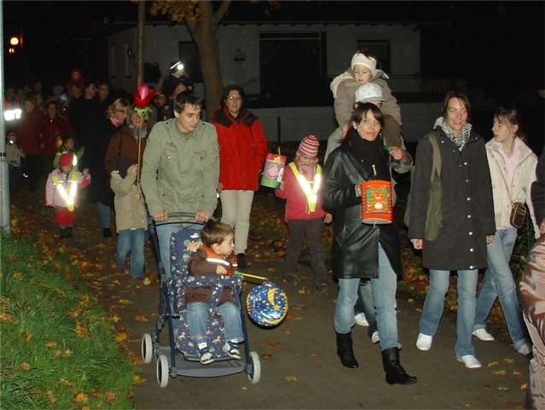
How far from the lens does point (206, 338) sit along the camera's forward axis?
714 centimetres

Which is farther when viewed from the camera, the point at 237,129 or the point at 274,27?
the point at 274,27

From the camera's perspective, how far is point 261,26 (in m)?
39.9

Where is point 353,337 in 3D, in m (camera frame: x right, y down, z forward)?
(0.78, 1.27, 8.68)

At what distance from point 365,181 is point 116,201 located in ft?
15.0

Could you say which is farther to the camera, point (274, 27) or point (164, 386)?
point (274, 27)

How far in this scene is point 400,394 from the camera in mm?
7090

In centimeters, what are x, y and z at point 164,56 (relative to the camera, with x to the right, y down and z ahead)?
(-463, -634, 3850)

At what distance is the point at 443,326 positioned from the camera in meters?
9.11

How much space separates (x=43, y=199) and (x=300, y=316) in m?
10.5

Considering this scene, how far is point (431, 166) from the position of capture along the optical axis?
7648 mm

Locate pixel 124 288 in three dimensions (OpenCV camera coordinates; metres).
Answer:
(-1.76, 0.99, 10.71)

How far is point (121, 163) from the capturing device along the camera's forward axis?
36.1 feet

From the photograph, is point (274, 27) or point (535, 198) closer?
point (535, 198)

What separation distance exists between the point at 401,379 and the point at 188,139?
3.05 m

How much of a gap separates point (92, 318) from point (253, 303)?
2.17 m

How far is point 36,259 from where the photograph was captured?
1103cm

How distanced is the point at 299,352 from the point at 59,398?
2534mm

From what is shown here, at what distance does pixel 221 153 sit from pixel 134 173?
3.55 ft

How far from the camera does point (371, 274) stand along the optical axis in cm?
745

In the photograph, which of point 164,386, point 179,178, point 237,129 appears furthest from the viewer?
point 237,129

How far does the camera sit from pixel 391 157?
7.62 m

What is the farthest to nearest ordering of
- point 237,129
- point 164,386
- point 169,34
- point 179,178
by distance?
1. point 169,34
2. point 237,129
3. point 179,178
4. point 164,386
